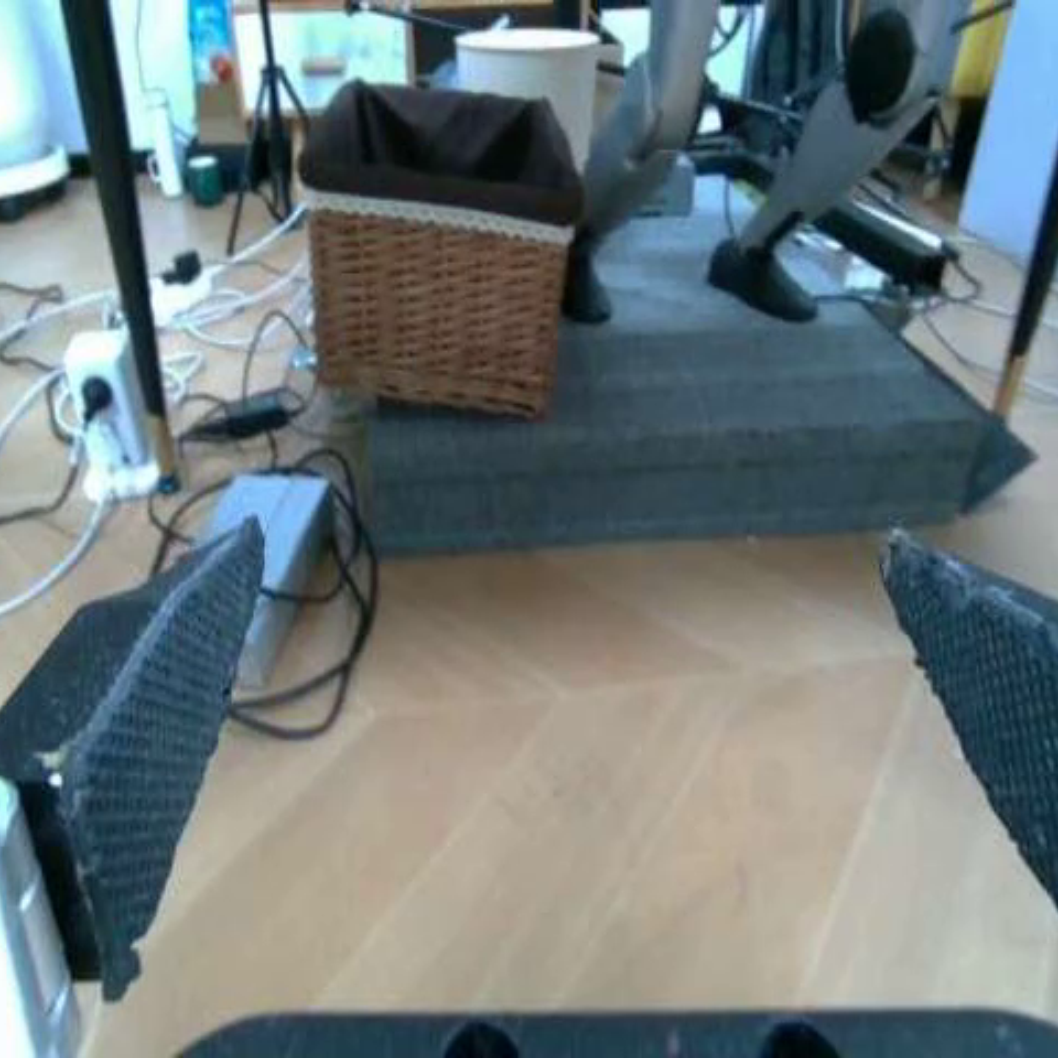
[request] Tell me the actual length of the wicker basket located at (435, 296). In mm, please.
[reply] 288 mm
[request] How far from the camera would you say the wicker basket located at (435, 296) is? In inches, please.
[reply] 33.2 in
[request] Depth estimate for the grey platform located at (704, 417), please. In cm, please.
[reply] 90.8 cm
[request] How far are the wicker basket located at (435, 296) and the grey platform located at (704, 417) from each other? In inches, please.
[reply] 14.0 in
